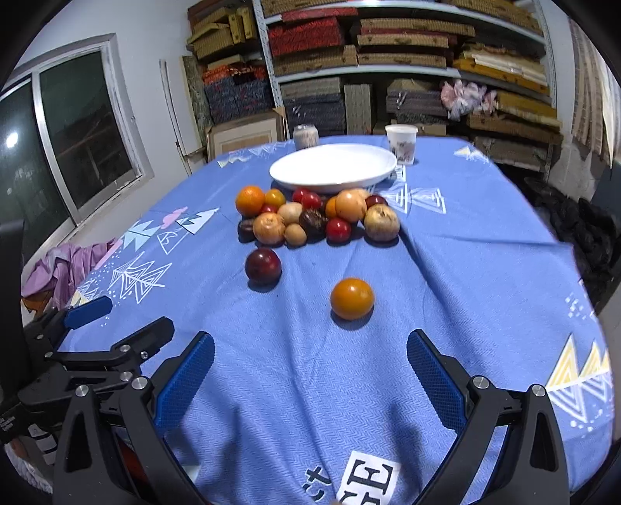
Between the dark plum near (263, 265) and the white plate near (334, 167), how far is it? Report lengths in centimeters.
32.7
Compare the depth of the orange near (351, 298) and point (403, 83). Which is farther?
point (403, 83)
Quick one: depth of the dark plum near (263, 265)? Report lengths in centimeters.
25.6
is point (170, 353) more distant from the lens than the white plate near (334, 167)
no
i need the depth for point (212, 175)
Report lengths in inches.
24.6
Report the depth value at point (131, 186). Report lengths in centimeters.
111.9
